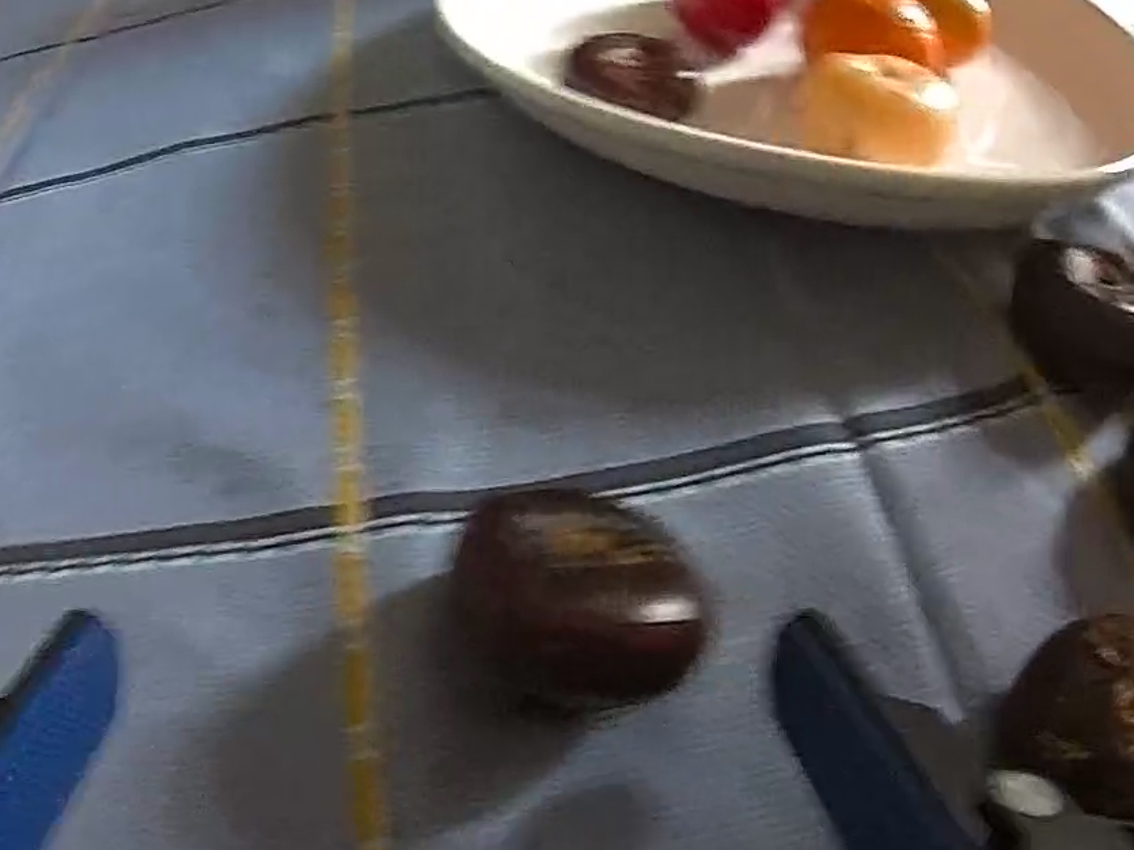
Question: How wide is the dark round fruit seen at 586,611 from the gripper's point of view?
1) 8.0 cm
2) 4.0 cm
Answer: 2

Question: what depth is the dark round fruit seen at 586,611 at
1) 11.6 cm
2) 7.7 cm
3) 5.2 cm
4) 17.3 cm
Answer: 1

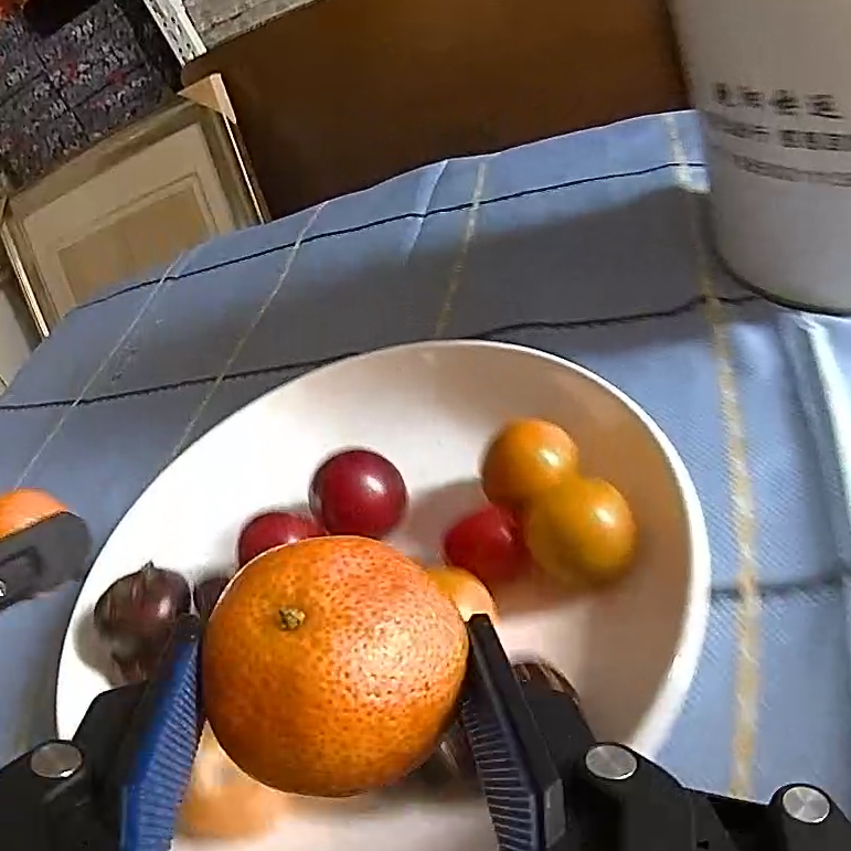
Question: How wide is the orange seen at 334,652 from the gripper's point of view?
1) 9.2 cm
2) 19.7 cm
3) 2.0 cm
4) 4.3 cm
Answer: 4

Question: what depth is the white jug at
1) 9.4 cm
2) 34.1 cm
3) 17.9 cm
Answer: 3

